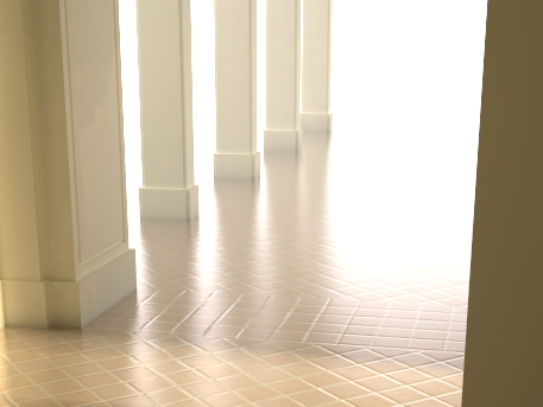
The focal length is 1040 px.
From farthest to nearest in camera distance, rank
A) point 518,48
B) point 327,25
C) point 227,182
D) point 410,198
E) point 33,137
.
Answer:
point 327,25, point 227,182, point 410,198, point 33,137, point 518,48

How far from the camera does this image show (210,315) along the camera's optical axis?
980 cm

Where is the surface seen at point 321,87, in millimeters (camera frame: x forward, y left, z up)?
(25472, -1166, 2700)

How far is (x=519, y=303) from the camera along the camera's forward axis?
401 centimetres

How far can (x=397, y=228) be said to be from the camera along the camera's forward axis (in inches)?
548

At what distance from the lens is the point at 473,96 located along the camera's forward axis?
36150mm

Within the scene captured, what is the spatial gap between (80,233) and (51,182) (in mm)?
536

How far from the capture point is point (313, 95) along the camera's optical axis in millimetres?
25546

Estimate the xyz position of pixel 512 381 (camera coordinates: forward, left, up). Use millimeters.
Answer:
(4067, -947, -699)

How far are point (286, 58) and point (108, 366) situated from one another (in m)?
14.1

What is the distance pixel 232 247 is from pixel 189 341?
385cm

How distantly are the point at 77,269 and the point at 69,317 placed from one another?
0.44 m

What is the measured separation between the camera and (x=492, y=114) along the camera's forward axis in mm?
3926

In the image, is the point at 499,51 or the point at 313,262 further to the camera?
the point at 313,262

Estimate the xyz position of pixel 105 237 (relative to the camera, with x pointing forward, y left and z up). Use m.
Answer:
(10.05, 1.61, -0.33)

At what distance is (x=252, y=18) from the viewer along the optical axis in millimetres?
17854

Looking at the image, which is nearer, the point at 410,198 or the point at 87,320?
the point at 87,320

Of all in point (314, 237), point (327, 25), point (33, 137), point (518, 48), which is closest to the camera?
point (518, 48)

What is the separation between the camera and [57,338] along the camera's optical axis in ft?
29.7

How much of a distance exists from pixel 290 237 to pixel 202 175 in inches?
225

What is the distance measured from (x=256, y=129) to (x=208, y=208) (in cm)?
327

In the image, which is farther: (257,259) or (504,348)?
(257,259)

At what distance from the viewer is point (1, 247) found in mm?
9360
